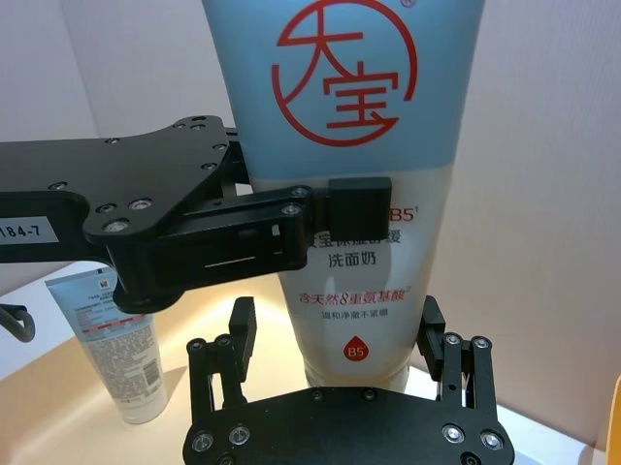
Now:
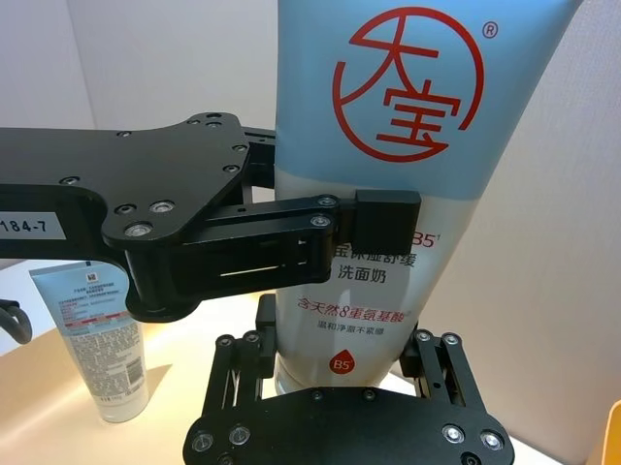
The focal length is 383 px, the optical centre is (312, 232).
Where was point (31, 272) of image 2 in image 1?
[47, 283]
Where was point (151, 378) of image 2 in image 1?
[170, 379]
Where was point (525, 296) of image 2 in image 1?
[529, 278]
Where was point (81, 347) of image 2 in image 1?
[98, 352]
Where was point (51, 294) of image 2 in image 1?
[67, 303]
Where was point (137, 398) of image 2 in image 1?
[156, 399]
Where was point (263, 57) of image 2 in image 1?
hidden
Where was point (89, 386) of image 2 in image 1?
[109, 389]
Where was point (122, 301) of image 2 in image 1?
hidden
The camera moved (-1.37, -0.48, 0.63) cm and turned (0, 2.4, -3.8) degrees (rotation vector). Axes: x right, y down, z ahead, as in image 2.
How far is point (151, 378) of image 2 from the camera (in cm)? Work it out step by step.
In image 1: (170, 379)
Lens distortion: small
With the camera's turn undone = (170, 379) rotated by (0, -2.4, 3.8) degrees = (142, 371)
Parallax in x = 142 - 151 = -9 px, too small to triangulate
Depth ≈ 41.8 cm
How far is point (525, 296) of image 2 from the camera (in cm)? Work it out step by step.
In image 1: (529, 278)
Lens distortion: small
With the camera's turn undone = (529, 278) rotated by (0, -2.4, 3.8) degrees = (505, 290)
Parallax in x = 505 - 525 = -20 px
Pixels from centre = 505 - 312 = 193 px
Depth = (focal length * move right - pixels from centre * move ahead) / parallax = (383 * (-1.37) - 193 * 0.63) / (-20) = (-524.71 - 121.59) / (-20) = -646.3 / (-20) = 32.3 cm
